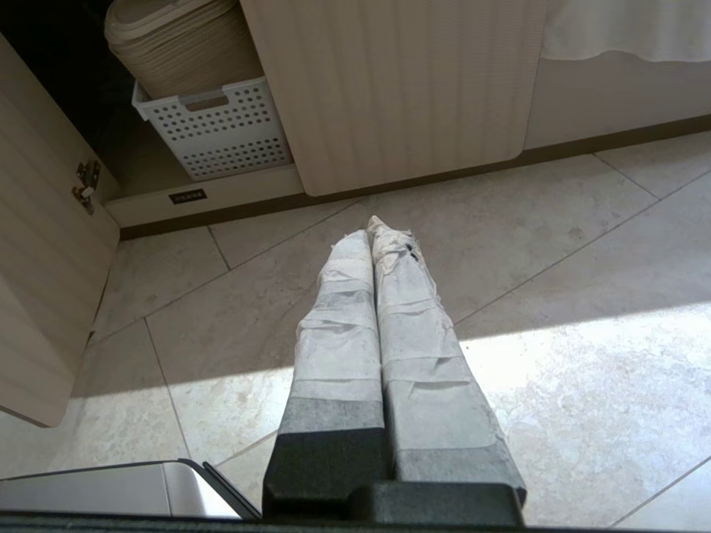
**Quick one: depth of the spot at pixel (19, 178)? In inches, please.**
28

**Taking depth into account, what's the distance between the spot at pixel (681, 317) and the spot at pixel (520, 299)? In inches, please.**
9

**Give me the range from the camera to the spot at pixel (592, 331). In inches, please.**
29

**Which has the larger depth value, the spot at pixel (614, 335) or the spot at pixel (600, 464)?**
spot at pixel (614, 335)

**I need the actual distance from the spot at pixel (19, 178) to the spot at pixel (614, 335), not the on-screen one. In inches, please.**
37

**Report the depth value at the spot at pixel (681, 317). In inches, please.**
29

